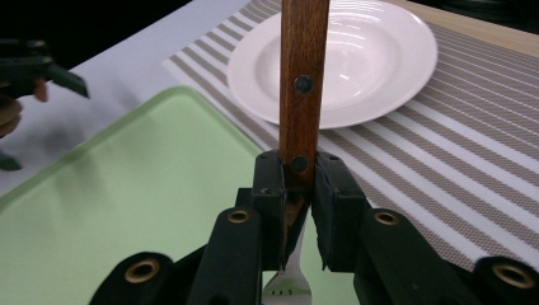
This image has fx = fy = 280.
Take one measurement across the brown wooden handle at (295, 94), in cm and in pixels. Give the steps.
Physical size ≈ 1.2 cm
Edge pixels: (280, 93), (321, 96)
Size in the image = √((321 - 280)² + (96 - 93)²) = 41 px
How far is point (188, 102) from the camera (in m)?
0.338
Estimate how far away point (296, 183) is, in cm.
9.3
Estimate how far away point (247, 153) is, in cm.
27.2
